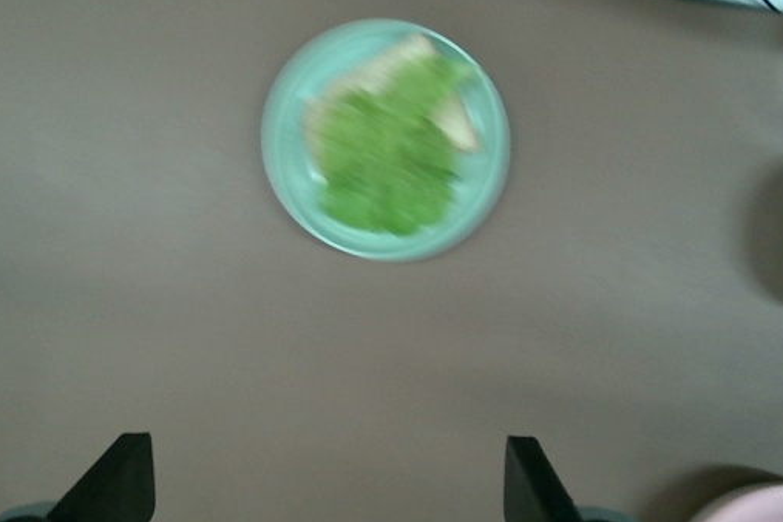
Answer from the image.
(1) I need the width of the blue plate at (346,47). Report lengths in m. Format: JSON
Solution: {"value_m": 0.206}
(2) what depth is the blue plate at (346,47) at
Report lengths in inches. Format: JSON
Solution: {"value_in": 20.0}
